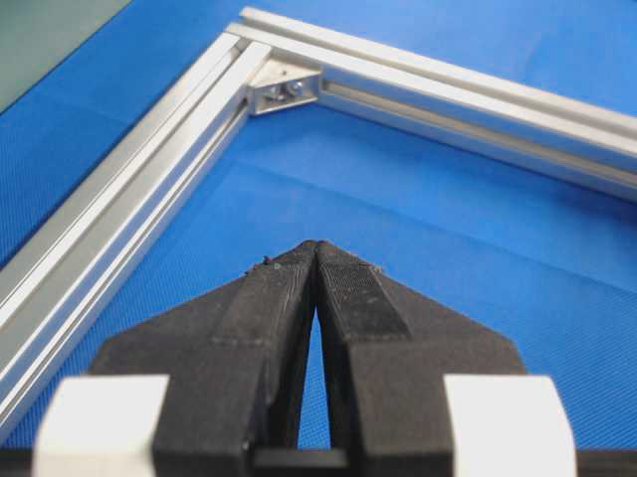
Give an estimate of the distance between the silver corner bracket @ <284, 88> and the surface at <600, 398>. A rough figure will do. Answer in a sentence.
From the silver corner bracket @ <284, 88> to the surface at <600, 398> it is 21 cm.

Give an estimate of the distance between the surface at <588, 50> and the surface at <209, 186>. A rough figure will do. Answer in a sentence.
From the surface at <588, 50> to the surface at <209, 186> it is 27 cm.

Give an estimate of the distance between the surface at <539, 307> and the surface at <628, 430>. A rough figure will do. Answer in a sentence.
From the surface at <539, 307> to the surface at <628, 430> it is 6 cm.

